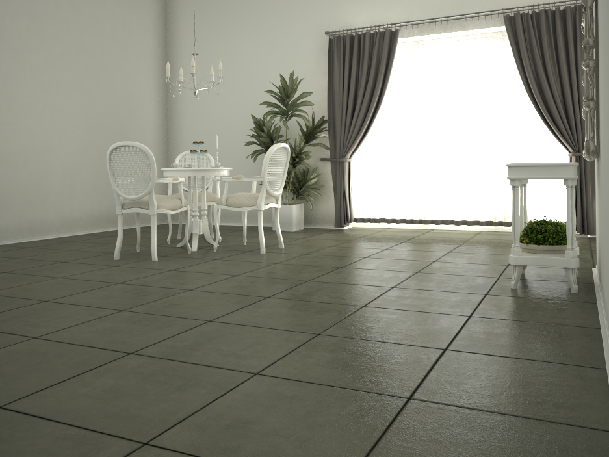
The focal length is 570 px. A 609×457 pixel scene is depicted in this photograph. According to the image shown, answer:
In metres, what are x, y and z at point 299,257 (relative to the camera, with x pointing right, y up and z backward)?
(-0.05, -0.26, -5.22)

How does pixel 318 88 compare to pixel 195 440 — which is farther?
pixel 318 88

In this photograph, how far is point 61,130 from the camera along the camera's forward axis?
7160 millimetres

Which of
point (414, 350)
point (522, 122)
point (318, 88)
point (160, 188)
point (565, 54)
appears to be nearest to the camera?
point (414, 350)

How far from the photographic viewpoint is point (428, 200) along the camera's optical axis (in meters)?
7.25

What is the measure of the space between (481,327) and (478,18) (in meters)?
5.20

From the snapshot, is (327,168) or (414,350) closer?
(414,350)

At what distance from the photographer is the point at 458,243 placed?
6.12 metres

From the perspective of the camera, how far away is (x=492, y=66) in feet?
22.2

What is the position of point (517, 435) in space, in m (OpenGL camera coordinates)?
(0.60, -0.59, -1.70)

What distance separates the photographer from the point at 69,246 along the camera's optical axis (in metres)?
6.24

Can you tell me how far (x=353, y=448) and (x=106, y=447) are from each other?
26.9 inches

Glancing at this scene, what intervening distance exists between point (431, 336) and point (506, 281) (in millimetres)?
1539

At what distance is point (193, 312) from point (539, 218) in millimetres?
4858

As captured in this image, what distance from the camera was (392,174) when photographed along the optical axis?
7.48 metres

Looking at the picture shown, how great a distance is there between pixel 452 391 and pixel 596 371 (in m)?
0.61

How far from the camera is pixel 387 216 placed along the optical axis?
748 cm

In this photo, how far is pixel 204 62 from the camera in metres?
8.60

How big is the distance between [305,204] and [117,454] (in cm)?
657

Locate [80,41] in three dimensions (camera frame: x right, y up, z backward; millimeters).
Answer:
(-2957, 2467, -7349)

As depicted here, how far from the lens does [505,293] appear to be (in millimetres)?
3608

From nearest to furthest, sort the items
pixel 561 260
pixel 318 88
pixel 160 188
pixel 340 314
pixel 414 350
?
pixel 414 350 < pixel 340 314 < pixel 561 260 < pixel 318 88 < pixel 160 188

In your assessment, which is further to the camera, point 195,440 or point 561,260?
point 561,260
